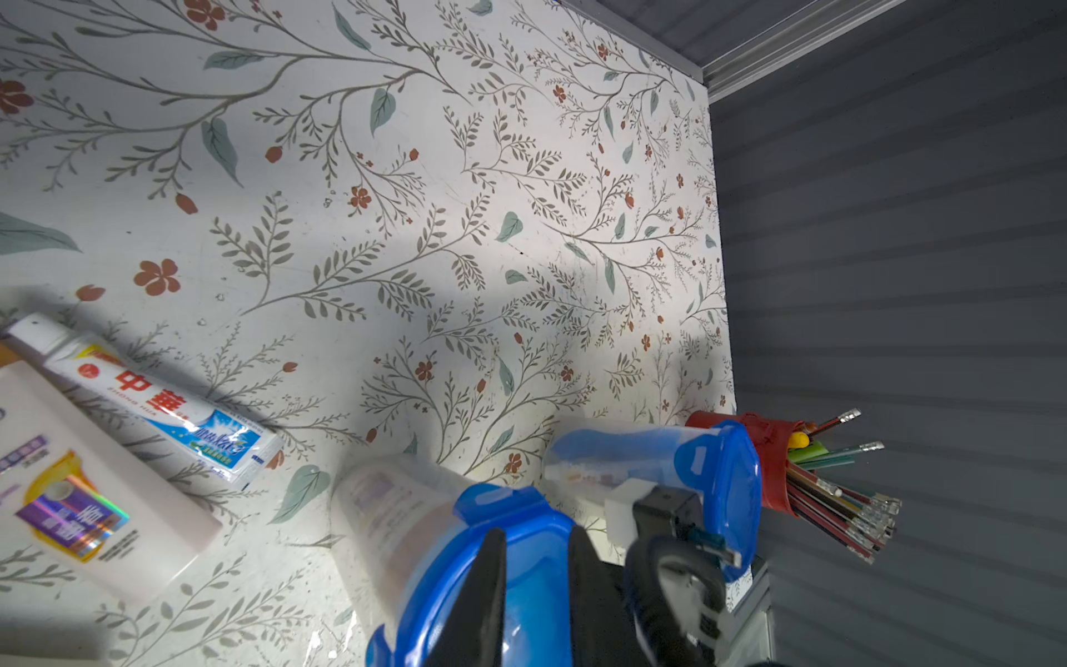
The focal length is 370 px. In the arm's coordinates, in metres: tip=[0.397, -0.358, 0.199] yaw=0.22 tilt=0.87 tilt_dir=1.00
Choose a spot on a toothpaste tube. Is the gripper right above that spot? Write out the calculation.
Toothpaste tube: pixel (228, 441)
Where the gripper would land: (346, 444)
Gap right in the picture ≈ -0.058 m
Gap up in the picture ≈ 0.008 m
Picture right, in the arm's axes = (cos(yaw), sin(yaw)) = (cos(0.22), sin(0.22)) = (0.976, 0.218)
Picture up, in the arm's axes = (-sin(yaw), cos(yaw)) = (-0.218, 0.976)
Move = gap right * picture right + gap up * picture up = -0.058 * (0.976, 0.218) + 0.008 * (-0.218, 0.976) = (-0.058, -0.005) m
Goal = tip + move = (0.397, -0.358) + (-0.058, -0.005) = (0.339, -0.363) m
Length of the move = sqrt((-0.058)^2 + (-0.005)^2) = 0.058 m
Lined up (within 0.02 m)? 0.058 >= 0.02, so no
